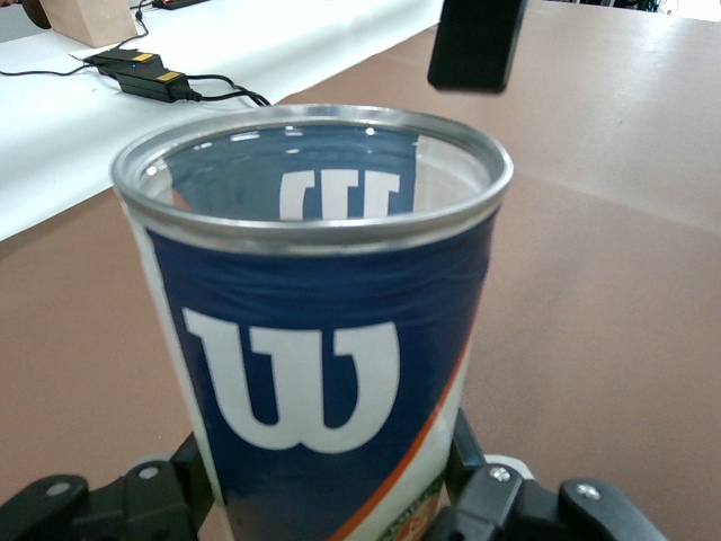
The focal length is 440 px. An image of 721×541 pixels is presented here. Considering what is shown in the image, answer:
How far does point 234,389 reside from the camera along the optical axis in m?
0.095

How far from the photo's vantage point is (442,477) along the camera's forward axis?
12.7 cm

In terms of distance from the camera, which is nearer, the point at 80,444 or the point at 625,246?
the point at 80,444

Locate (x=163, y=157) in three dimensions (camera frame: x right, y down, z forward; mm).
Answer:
(-50, -30, 108)

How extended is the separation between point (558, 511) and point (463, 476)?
2.6 cm

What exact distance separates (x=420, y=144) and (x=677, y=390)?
0.259 m

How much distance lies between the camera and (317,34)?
0.852 meters

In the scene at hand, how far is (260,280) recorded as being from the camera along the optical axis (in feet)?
0.258

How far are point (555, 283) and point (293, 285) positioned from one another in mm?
312

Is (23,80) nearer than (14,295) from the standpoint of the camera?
No

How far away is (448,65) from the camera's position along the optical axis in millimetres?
194

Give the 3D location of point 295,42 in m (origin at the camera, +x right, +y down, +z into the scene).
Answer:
(-0.129, -0.439, 0.817)

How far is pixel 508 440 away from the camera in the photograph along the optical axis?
25.3cm

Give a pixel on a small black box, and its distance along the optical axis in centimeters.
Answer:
(141,70), 64.0 centimeters

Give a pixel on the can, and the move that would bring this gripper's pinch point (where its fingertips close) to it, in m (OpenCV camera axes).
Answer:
(317,338), offset (0.001, -0.050, -0.079)

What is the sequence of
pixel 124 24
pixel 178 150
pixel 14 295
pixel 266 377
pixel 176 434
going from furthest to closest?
pixel 124 24 > pixel 14 295 > pixel 176 434 > pixel 178 150 > pixel 266 377

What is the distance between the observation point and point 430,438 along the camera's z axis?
0.112 m

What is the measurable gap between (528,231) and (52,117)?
2.085 feet

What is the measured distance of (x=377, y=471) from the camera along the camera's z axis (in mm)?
106
